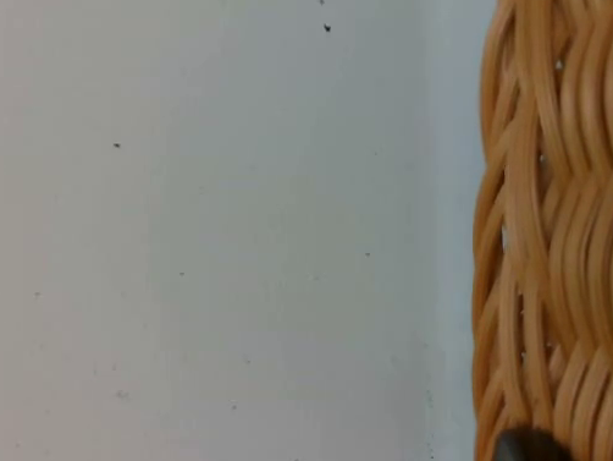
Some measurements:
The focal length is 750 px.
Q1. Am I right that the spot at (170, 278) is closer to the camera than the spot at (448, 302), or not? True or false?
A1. true

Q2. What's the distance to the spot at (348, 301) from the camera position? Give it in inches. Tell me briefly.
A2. About 11.1 inches.

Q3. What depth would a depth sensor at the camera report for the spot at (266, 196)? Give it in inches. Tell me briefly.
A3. That's 10.6 inches.

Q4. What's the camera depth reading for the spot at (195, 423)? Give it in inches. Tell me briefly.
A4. The spot at (195, 423) sits about 10.2 inches away.

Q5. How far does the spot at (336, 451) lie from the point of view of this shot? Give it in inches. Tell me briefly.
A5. It's roughly 11.1 inches from the lens.

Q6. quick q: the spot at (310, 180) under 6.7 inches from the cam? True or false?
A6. false

